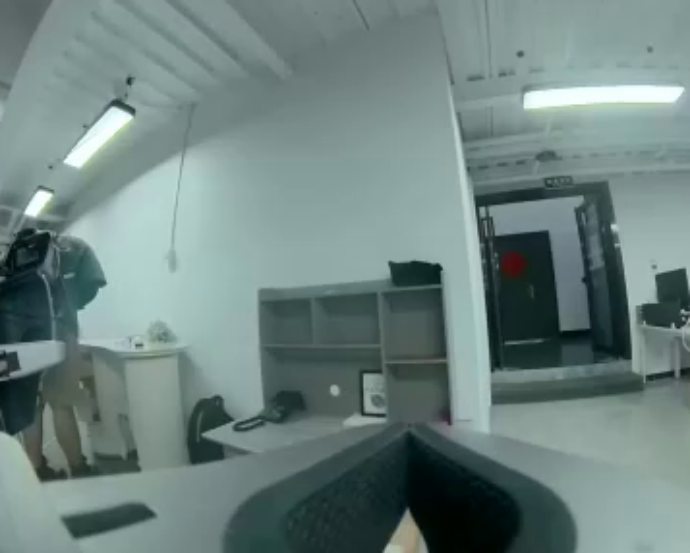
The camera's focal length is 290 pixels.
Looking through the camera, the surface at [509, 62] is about 1.58 metres away.
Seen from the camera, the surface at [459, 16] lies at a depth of 1.31 metres.
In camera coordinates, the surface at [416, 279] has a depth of 1.12 metres.
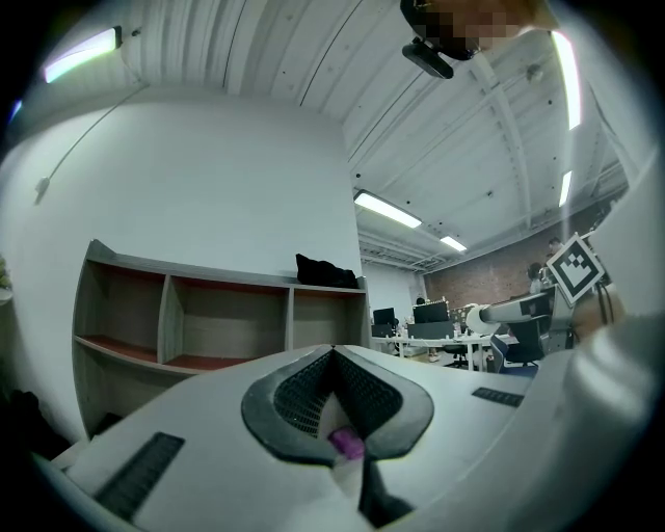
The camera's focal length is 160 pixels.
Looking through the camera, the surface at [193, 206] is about 0.43 metres away.
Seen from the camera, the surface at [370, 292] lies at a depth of 4.07 metres.
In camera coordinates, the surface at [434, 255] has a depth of 4.03 metres.
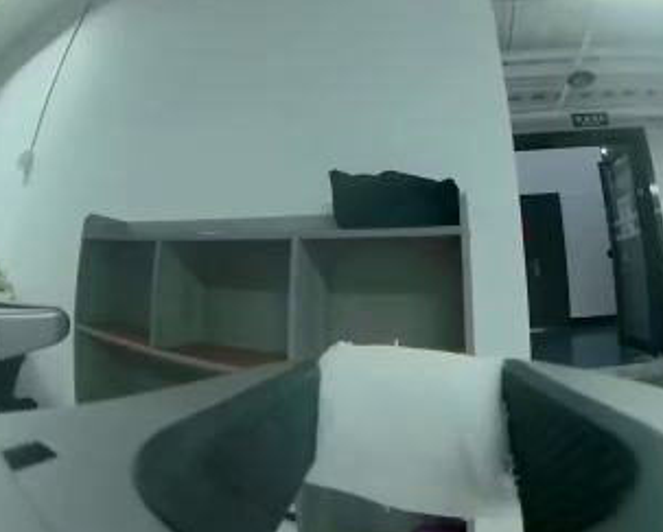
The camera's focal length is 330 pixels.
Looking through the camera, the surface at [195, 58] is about 0.84 metres away.
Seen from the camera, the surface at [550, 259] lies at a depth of 3.29 metres.
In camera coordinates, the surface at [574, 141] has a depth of 2.54 metres.
